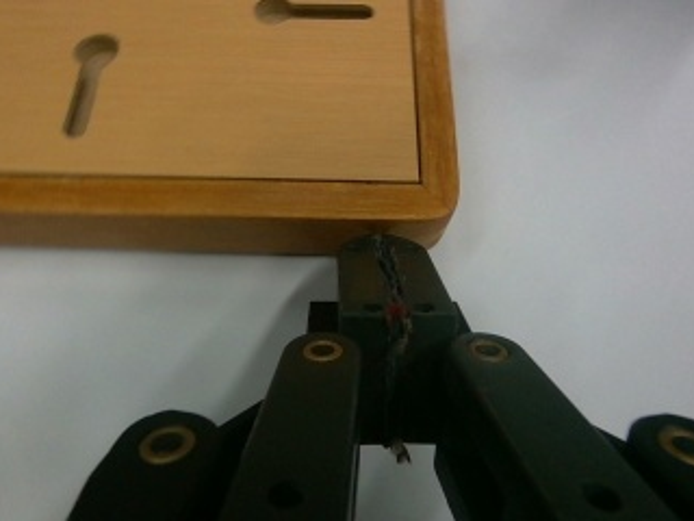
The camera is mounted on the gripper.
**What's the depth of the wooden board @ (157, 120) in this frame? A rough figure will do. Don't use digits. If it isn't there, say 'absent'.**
One hundred six millimetres

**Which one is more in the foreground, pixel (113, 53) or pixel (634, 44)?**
Pixel (113, 53)

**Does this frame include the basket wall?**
No

